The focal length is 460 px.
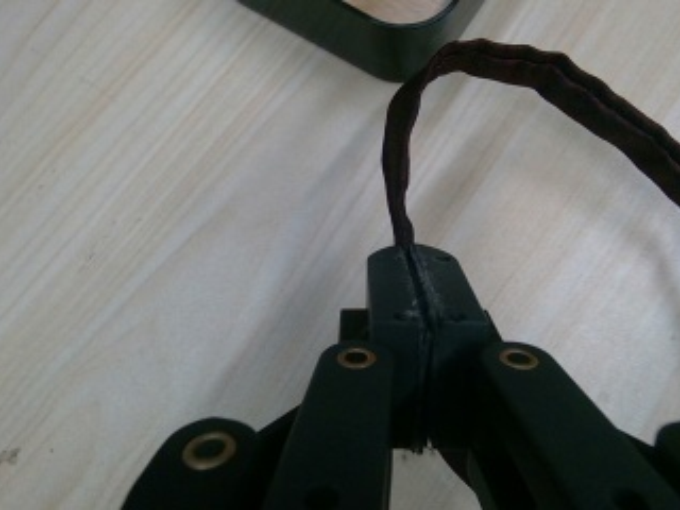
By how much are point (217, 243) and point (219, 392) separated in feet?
0.162

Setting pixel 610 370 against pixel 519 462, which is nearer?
pixel 519 462

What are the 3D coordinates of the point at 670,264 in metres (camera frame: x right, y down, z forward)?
(0.108, 0.003, 0.143)

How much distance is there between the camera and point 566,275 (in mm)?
146

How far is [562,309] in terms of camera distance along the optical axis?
0.144 meters

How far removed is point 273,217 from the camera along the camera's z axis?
16.1 centimetres

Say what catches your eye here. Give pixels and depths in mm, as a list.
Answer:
- strap (579, 100): 152 mm
- tray (375, 35): 144 mm

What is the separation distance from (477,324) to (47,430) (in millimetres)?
146

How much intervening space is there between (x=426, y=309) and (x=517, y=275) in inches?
2.90

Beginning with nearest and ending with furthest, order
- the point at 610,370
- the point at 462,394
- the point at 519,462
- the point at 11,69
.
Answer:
the point at 519,462
the point at 462,394
the point at 610,370
the point at 11,69

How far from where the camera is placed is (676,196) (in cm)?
14.4

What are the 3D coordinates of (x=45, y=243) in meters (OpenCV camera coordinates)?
(-0.103, -0.004, 0.168)

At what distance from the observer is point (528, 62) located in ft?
0.493

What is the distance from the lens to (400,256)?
0.119m

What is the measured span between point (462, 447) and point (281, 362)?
0.079 metres

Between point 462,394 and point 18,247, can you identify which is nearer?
point 462,394

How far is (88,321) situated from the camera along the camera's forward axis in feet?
0.525

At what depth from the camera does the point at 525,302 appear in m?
0.146
